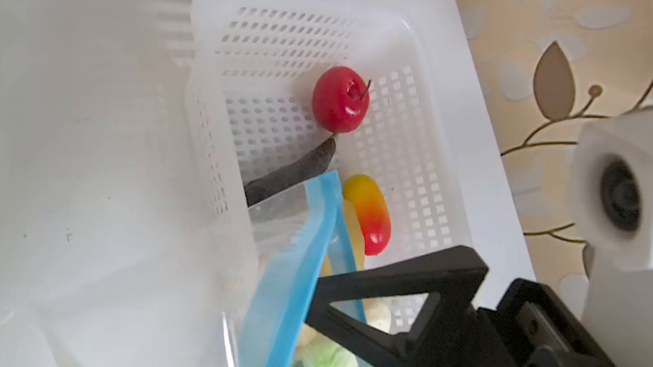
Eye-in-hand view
Query: Please work out how wide the red apple near (342,97) is. In centimeters, please. No need to be exact.
Result: 6
Query: From the camera, how far is the red apple near (342,97)? In centimeters, please. No need to be exact.
Result: 45
Query: What distance separates the basket near (275,30) from the camera? In centimeters, please. No need to be exact.
Result: 38
